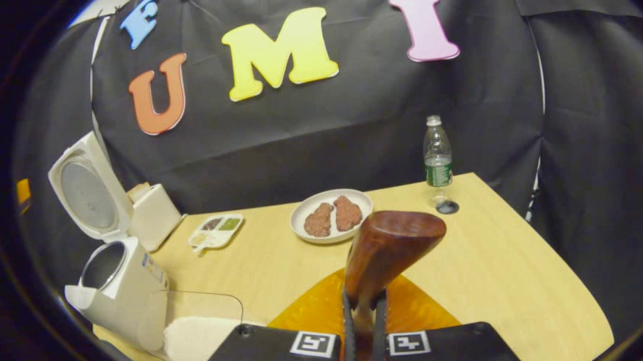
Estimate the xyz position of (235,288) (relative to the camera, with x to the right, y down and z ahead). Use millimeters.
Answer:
(-186, 245, 408)

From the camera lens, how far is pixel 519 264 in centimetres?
26.0

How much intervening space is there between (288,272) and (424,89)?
68.1 cm

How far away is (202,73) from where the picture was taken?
0.668 meters

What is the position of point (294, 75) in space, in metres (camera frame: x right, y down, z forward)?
(-0.098, -0.371, 0.661)

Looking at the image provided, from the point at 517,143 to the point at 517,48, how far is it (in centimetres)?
43.3

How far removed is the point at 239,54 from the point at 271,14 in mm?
195

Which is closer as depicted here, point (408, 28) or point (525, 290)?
point (525, 290)

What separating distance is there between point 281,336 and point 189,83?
2.963ft

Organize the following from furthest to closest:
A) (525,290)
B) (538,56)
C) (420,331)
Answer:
(538,56) → (525,290) → (420,331)

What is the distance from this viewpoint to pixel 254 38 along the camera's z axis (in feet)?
2.046

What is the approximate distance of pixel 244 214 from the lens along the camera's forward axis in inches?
27.64

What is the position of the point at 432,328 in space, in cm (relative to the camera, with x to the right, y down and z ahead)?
(4.1, 6.8, 6.8)

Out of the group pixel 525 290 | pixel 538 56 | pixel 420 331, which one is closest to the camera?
pixel 420 331

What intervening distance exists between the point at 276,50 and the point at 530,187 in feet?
3.808

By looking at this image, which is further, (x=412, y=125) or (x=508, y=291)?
(x=412, y=125)

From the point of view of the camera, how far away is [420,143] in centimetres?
69.1

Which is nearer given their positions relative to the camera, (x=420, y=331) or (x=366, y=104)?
(x=420, y=331)

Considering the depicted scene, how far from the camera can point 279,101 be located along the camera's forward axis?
2.262 ft

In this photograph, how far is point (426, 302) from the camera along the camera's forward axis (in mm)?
88

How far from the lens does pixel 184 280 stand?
1.461 feet

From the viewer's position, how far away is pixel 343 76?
2.109ft

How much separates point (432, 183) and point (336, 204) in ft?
0.827
